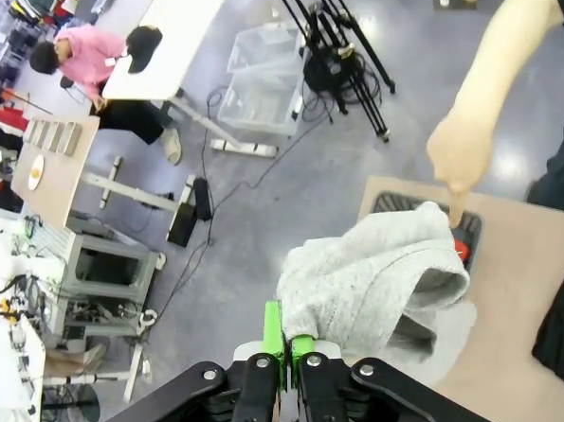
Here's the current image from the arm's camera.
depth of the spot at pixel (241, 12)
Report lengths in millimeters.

Looks like 2525 millimeters.

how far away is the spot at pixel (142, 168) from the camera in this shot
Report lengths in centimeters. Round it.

Approximately 259 centimeters.

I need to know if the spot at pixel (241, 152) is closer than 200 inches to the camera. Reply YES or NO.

YES

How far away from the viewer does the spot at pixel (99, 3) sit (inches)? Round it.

Maybe 147 inches.

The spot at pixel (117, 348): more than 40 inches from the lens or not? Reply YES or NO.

YES

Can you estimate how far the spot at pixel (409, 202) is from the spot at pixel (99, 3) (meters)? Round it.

My estimate is 5.14 meters.

